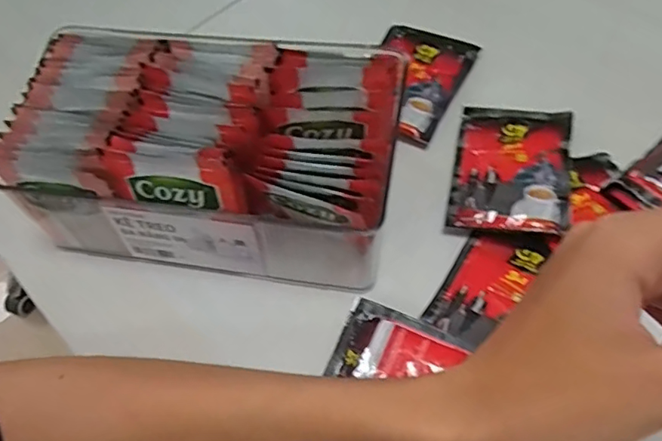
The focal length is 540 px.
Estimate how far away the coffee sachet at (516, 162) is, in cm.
32.9
